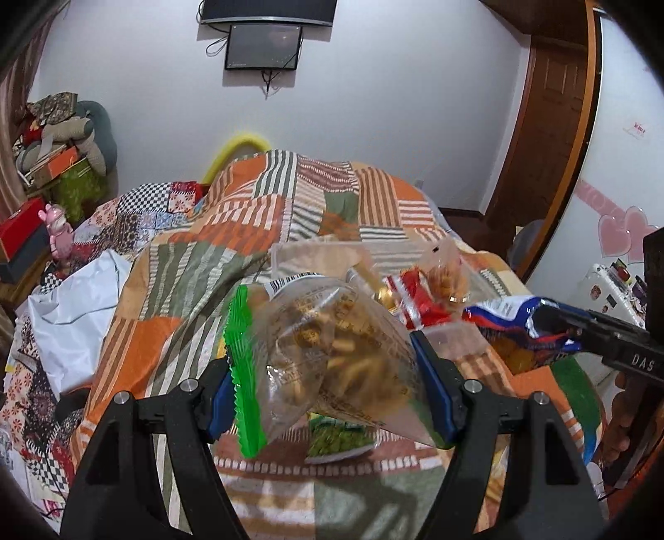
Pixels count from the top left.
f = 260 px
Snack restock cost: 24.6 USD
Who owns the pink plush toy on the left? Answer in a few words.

Can't tell from the photo.

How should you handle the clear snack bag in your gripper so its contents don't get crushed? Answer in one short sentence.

Hold it with a light, steady grip and set it down gently.

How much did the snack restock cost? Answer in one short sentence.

The snack restock cost 24.6 USD.

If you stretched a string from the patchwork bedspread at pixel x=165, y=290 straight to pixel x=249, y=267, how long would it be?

12.7 cm

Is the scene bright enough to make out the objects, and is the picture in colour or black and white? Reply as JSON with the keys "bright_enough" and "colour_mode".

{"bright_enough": true, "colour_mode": "colour"}

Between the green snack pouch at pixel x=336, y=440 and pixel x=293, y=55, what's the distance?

153.9 cm

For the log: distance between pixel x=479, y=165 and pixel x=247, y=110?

192.6 cm

